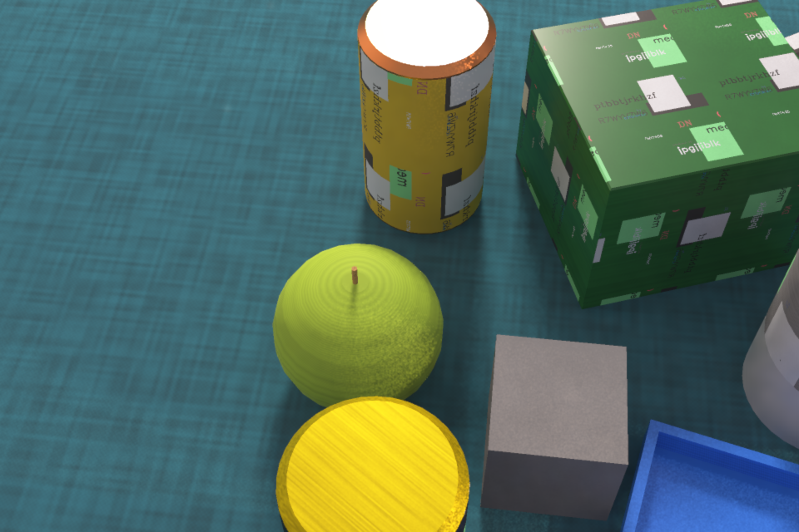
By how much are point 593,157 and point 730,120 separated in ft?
0.230

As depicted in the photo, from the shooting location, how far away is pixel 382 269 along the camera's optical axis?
463 mm

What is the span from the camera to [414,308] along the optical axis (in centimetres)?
45.9

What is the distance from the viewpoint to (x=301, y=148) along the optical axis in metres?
0.606

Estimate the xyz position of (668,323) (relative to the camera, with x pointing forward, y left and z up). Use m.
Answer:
(0.531, -0.138, -0.030)

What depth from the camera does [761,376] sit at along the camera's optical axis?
1.591 feet

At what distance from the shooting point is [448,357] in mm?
520

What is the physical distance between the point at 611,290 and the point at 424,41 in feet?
0.522

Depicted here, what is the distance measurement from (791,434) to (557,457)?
0.133m

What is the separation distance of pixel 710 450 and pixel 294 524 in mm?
221

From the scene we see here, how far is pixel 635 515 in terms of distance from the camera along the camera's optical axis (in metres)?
0.450

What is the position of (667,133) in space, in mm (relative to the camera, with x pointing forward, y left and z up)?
(481, -125, 62)

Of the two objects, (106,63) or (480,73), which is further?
(106,63)

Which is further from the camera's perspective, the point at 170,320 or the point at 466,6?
the point at 170,320

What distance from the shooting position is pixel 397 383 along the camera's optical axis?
1.508ft

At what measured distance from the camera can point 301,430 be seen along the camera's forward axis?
14.24 inches

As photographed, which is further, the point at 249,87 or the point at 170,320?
the point at 249,87
